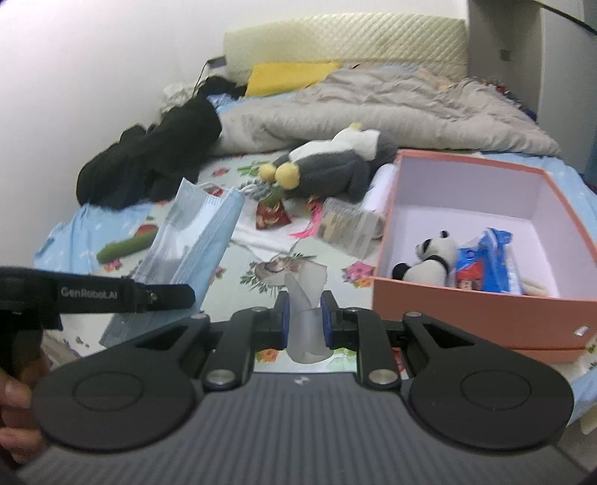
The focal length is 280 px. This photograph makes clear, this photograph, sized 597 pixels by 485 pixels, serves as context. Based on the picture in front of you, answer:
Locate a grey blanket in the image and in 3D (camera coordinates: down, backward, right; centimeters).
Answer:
(373, 108), at (-38.3, -76.9, 21.7)

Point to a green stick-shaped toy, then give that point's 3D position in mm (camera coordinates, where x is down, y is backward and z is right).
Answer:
(126, 246), at (27, -521, -387)

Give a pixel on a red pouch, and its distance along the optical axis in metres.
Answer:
(270, 216), 0.526 metres

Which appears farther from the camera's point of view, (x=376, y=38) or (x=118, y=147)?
(x=376, y=38)

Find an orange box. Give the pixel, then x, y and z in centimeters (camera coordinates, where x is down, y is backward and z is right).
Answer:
[466, 313], at (7.6, -22.4, 15.6)

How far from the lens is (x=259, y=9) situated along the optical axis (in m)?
1.602

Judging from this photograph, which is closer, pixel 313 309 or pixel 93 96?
pixel 313 309

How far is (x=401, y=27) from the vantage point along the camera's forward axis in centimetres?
147.3

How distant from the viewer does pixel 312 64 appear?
1724 millimetres

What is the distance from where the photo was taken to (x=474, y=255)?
1.214ft

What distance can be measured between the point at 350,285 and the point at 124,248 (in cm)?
47.9

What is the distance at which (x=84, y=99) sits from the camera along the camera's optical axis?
3.590 feet

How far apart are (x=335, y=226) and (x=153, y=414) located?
1.461ft

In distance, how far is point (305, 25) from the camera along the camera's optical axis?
1.614 m

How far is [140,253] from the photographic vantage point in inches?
20.74

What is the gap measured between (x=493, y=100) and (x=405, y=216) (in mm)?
948

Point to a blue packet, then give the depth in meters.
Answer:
(485, 261), 0.333 meters

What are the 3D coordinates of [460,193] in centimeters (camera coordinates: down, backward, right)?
(-8.0, -48.2, 31.2)

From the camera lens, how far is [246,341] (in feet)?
0.265

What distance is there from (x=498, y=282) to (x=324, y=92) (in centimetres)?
110.0

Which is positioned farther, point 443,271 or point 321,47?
point 321,47

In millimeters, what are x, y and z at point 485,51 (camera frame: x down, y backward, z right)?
(-1384, -1410, 1388)

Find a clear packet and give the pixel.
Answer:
[347, 224]
